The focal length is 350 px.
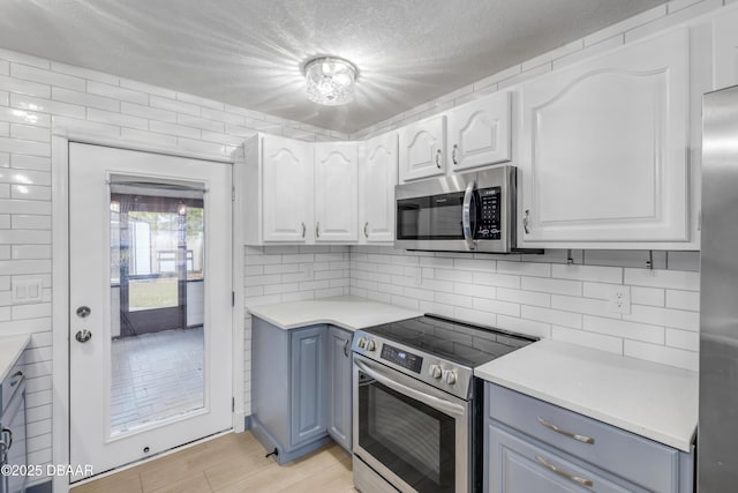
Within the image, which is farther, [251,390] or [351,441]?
[251,390]

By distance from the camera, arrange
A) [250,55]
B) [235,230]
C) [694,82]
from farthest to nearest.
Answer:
1. [235,230]
2. [250,55]
3. [694,82]

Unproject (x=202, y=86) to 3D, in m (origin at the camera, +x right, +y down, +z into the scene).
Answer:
(-1.09, -1.05, 2.28)

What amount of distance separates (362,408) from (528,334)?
3.43 ft

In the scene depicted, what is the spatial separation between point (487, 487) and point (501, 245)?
1037 mm

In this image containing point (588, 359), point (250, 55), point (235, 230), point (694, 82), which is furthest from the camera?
point (235, 230)

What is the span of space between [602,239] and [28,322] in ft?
9.56

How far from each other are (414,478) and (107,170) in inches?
97.8

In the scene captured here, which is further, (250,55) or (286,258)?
(286,258)

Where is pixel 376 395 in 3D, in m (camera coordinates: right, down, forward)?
(0.04, 0.83, 1.95)

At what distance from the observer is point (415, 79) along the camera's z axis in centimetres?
218

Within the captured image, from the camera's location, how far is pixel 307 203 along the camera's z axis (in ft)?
8.68

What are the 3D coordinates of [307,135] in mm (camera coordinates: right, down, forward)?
(-535, -961, 3014)

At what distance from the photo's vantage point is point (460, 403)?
1.49 m

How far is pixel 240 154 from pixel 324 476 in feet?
7.54

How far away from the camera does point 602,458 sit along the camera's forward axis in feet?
3.69

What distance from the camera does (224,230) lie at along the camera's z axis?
102 inches

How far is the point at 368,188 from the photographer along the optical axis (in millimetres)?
2561

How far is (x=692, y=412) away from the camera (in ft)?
3.62

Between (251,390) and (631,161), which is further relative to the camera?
(251,390)

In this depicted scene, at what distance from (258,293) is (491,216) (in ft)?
6.15

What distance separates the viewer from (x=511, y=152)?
5.56 feet

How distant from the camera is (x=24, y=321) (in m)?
1.92
